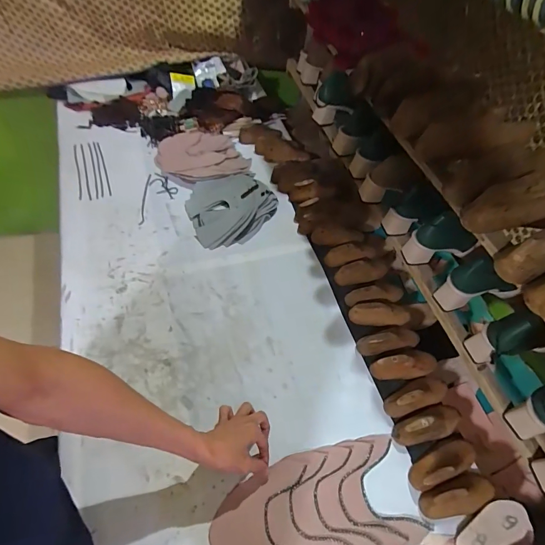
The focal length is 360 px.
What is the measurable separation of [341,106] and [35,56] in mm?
1037

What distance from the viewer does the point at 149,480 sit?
22.89 inches

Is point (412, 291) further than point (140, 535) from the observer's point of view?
Yes

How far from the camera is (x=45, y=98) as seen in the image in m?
1.187

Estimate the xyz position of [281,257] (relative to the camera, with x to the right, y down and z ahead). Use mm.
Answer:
(23, -38, 879)

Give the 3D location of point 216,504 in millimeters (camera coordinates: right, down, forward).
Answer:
(-90, 371, 570)

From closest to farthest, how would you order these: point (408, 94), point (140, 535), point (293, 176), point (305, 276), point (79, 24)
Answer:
point (140, 535), point (408, 94), point (305, 276), point (293, 176), point (79, 24)

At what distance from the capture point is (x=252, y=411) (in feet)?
2.005

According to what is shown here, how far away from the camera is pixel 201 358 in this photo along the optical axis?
0.712 meters

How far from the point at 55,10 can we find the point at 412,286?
1.417 metres

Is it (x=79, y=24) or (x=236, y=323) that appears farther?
(x=79, y=24)

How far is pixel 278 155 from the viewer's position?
3.623ft

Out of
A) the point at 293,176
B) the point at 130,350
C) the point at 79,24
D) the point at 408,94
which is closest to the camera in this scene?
the point at 408,94

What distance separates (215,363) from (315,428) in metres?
0.226

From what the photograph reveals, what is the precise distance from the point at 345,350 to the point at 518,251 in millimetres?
387

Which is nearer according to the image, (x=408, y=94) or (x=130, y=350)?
(x=408, y=94)

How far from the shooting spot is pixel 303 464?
611 millimetres

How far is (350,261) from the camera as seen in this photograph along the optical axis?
84.5 cm

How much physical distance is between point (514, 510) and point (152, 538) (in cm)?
58.2

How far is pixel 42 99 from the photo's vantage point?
3.925 feet

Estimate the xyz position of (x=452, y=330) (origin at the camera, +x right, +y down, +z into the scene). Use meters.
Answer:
(0.348, 0.112, 0.686)

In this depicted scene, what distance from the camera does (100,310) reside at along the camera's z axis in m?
0.753

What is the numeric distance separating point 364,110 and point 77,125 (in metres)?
0.928
